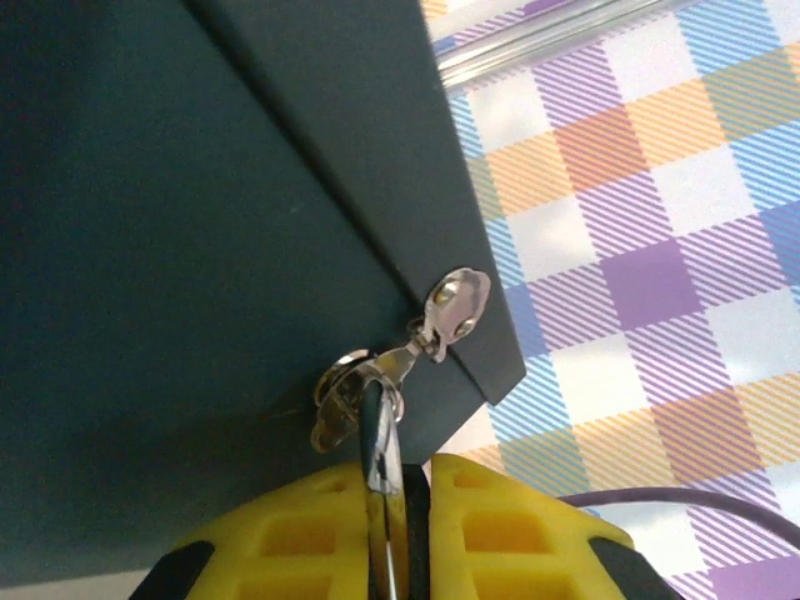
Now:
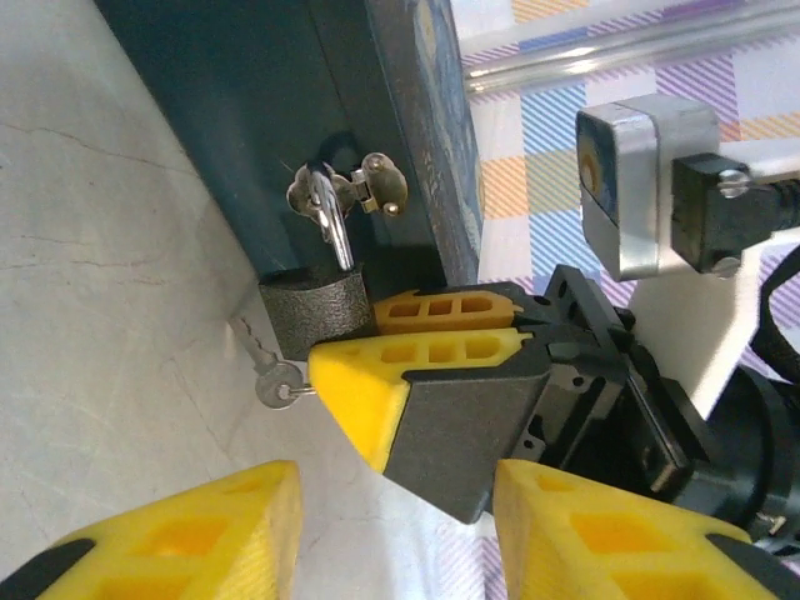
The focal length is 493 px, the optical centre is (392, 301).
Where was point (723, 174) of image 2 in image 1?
out of view
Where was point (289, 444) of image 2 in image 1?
out of view
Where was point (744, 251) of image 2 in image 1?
moved
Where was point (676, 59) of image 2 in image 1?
[549, 55]
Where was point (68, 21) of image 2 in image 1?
out of view
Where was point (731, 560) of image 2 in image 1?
on the gripper
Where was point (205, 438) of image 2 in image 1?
out of view
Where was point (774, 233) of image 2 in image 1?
moved
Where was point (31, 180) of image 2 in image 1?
out of view
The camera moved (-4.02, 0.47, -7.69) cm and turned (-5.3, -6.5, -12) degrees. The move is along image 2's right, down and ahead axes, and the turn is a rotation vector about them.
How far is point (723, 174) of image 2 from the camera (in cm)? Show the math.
In image 1: out of view, so can't triangulate
Estimated depth: about 10.0 cm
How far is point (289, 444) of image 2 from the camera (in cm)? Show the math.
In image 1: out of view, so can't triangulate
Estimated depth: about 21.1 cm
